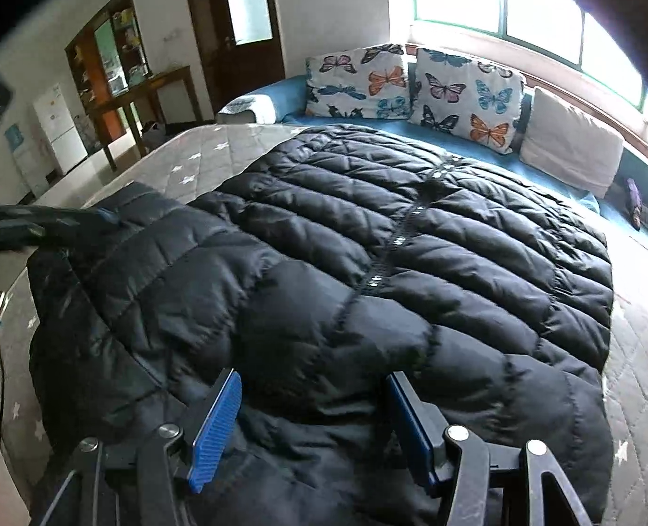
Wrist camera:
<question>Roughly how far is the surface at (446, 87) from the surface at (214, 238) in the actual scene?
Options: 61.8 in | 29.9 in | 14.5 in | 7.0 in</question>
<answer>61.8 in</answer>
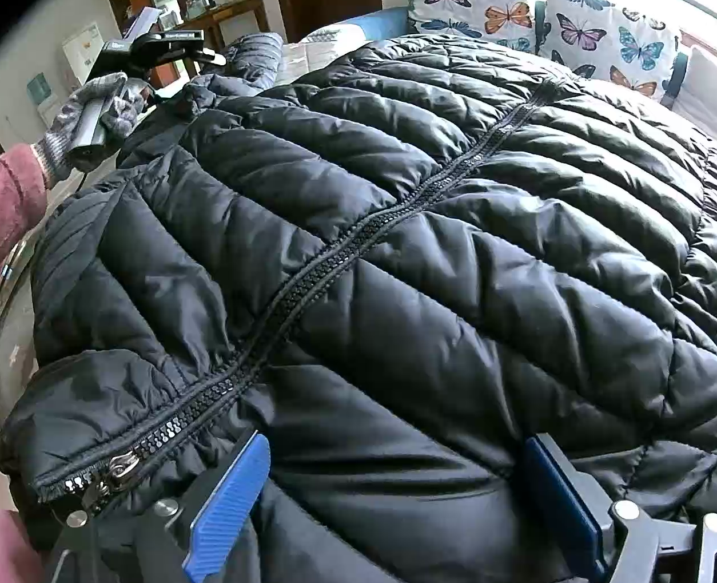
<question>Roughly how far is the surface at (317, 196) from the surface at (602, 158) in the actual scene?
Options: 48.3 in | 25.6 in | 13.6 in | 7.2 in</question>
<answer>7.2 in</answer>
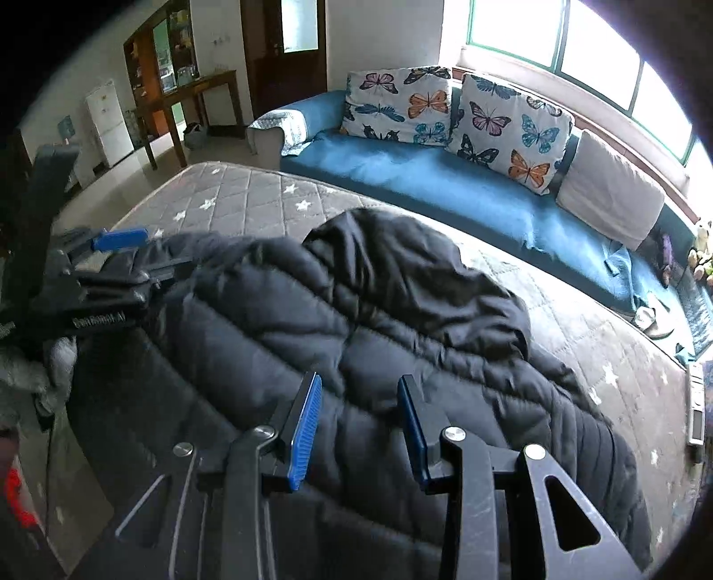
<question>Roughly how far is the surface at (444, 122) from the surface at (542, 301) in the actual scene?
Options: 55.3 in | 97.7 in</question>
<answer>55.3 in</answer>
